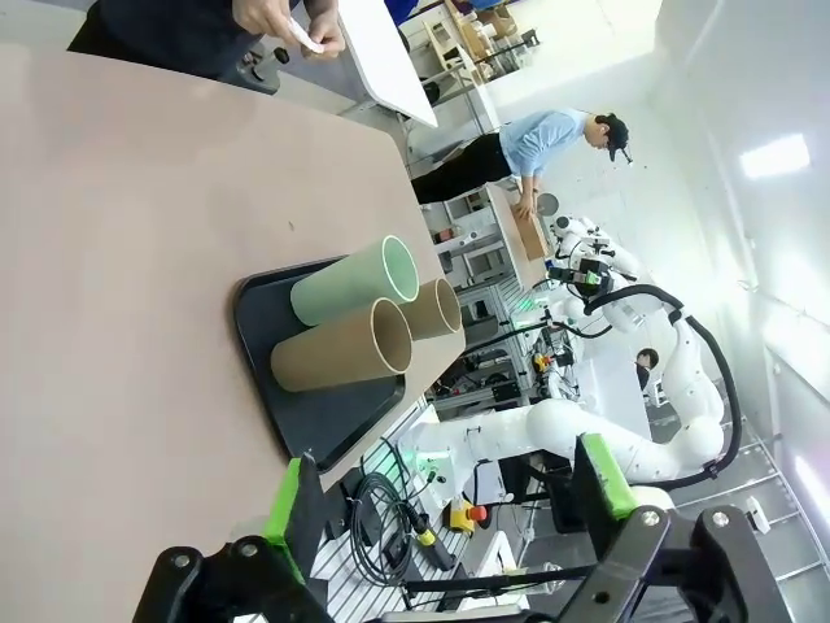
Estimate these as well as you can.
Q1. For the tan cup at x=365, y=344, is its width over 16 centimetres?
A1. no

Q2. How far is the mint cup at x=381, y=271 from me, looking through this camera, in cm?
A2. 55.3 centimetres

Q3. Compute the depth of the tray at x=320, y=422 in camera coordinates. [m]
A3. 0.613 metres

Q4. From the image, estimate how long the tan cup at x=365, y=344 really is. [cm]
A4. 17.2 centimetres

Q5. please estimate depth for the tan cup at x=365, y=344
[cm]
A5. 48.7 centimetres

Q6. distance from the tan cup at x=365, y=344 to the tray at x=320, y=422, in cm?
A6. 18.5 centimetres

